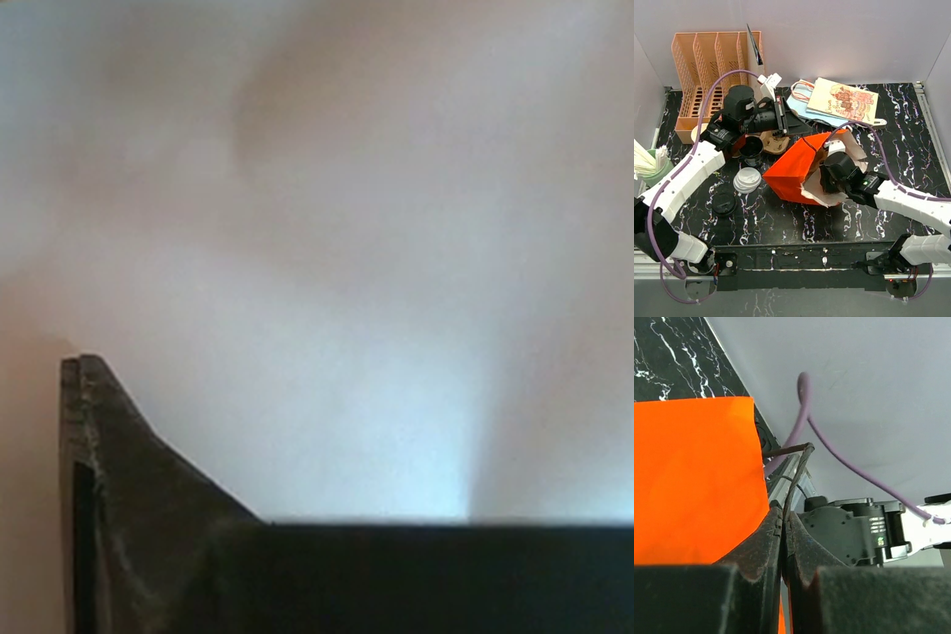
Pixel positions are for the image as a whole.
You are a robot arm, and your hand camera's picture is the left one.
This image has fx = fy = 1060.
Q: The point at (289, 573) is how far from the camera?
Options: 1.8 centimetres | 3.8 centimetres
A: 3.8 centimetres
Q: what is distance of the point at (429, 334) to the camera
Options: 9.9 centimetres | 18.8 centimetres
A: 18.8 centimetres
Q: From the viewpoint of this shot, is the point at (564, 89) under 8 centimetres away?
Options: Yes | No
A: No
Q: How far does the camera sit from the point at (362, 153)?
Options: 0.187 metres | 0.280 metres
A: 0.187 metres
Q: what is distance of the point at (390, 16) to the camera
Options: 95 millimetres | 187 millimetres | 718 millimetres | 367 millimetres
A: 187 millimetres
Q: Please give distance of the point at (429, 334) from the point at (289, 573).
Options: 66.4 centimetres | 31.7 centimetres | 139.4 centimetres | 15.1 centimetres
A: 15.1 centimetres
